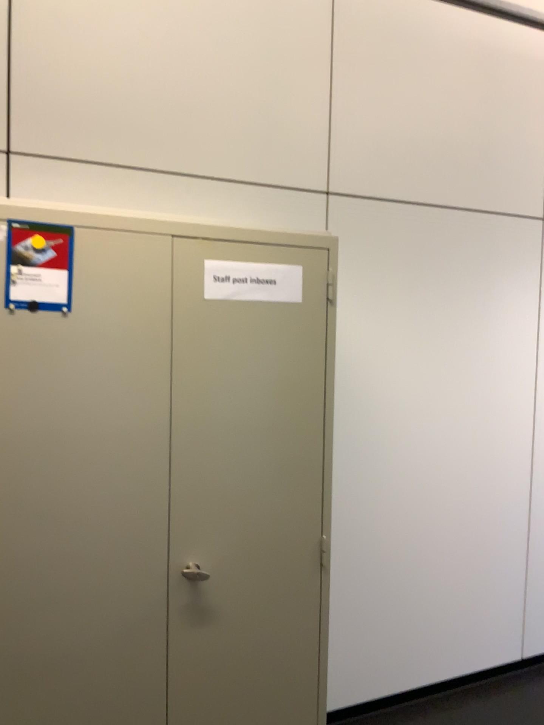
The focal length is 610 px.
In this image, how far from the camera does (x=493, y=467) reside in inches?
109

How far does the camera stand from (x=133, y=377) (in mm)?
1571

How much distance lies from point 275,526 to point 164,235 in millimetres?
881

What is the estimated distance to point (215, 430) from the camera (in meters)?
1.67

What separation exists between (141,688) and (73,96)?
1.77 metres

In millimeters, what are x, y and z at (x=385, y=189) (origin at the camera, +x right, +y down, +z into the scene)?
(461, -665, 2451)

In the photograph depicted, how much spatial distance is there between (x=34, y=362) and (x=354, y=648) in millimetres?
1820

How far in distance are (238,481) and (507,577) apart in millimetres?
1783

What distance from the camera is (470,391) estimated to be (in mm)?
2693

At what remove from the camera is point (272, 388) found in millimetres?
1736

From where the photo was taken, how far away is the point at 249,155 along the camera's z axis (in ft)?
7.23

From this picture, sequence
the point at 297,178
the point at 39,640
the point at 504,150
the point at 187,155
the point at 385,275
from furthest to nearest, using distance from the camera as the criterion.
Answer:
the point at 504,150, the point at 385,275, the point at 297,178, the point at 187,155, the point at 39,640

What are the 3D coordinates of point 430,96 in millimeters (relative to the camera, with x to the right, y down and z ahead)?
(660, -1067, 2512)

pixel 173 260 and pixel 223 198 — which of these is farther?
pixel 223 198

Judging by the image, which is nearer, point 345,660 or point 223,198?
point 223,198

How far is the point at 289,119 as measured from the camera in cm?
226

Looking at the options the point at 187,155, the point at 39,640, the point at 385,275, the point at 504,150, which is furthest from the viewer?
the point at 504,150

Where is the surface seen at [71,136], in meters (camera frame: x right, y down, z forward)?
(-0.64, -0.70, 1.95)

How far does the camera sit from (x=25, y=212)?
4.82 ft

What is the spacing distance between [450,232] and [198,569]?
1743mm

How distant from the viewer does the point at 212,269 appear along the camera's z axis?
164cm

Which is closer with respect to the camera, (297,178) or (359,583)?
(297,178)

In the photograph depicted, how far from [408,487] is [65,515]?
5.03 feet
